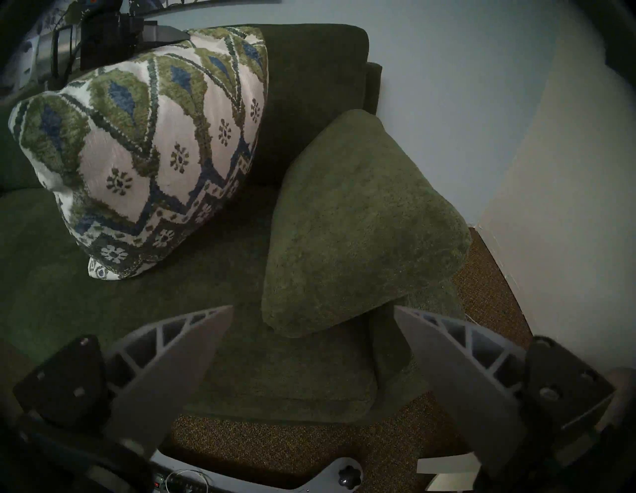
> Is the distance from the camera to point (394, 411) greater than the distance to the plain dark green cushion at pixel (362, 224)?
yes
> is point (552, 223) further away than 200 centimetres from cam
no
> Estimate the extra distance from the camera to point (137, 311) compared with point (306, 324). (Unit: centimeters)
About 8.1 centimetres.
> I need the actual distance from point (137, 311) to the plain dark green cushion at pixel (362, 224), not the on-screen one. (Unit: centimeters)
41.8 centimetres
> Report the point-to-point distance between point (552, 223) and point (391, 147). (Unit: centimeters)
Around 106.6 centimetres, point to point.
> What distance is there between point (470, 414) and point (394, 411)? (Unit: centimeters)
Around 45.8 centimetres.
